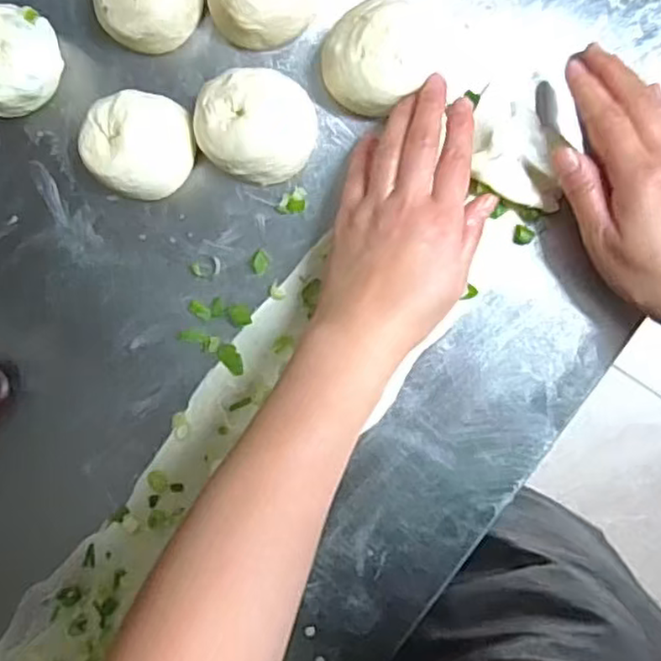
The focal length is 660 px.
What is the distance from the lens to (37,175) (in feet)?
1.46

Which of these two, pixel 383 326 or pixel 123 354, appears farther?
pixel 123 354

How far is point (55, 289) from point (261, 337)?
15.2cm

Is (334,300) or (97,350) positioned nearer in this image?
(334,300)

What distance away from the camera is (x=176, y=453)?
0.45 meters

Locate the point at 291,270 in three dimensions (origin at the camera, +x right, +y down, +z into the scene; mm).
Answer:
(-27, -40, 443)

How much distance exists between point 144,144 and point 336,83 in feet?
0.42

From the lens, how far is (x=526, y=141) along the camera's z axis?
0.42 metres

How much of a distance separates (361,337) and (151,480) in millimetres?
193

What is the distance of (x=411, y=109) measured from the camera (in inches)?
15.63

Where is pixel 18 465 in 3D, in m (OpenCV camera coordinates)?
(-0.228, 0.099, 0.474)

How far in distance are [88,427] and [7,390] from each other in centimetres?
6.1

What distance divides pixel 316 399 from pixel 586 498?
3.746ft

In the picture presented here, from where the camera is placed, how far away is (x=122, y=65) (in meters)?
0.44

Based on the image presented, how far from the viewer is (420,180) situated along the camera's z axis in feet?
1.25

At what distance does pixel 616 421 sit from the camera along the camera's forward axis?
4.173 ft

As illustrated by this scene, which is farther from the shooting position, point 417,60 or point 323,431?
point 417,60

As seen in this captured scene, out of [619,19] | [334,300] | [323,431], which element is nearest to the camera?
[323,431]

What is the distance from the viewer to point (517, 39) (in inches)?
16.97

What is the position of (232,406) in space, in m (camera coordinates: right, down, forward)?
(-0.067, 0.050, 0.451)

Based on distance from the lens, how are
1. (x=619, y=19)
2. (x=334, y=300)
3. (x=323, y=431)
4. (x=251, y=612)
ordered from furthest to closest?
(x=619, y=19)
(x=334, y=300)
(x=323, y=431)
(x=251, y=612)

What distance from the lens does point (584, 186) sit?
1.288 feet

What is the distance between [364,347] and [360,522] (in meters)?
0.15
